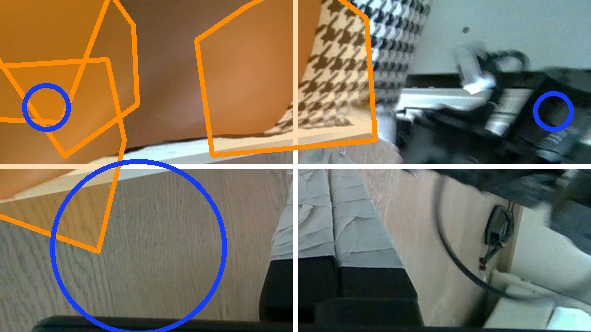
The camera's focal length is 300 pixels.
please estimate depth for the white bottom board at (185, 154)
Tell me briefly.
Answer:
About 335 millimetres from the camera.
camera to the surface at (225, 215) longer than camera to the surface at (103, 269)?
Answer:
Yep
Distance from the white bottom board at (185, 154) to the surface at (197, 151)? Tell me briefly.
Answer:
Approximately 15 millimetres.
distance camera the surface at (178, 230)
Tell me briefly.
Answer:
It's roughly 423 millimetres from the lens.
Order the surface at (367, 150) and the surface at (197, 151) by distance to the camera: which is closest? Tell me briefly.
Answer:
The surface at (197, 151) is closer.
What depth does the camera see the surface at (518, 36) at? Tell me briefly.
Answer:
The camera is 461 millimetres from the surface at (518, 36).
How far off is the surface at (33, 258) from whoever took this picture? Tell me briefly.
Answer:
Approximately 311 millimetres.
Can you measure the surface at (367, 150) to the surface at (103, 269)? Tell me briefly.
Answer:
Best guess: 593 millimetres.
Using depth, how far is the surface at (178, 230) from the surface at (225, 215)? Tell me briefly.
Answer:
About 78 millimetres apart.
